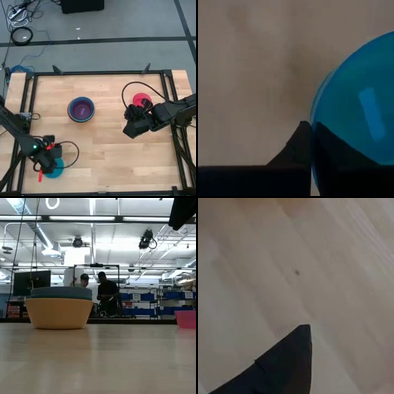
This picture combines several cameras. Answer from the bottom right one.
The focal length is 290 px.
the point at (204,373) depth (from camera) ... 31.2 cm
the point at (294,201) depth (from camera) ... 35.7 cm
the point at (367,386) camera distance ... 32.5 cm
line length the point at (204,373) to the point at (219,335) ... 4.1 cm
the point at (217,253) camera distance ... 33.6 cm
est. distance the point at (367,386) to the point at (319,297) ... 11.4 cm
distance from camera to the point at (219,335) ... 32.0 cm
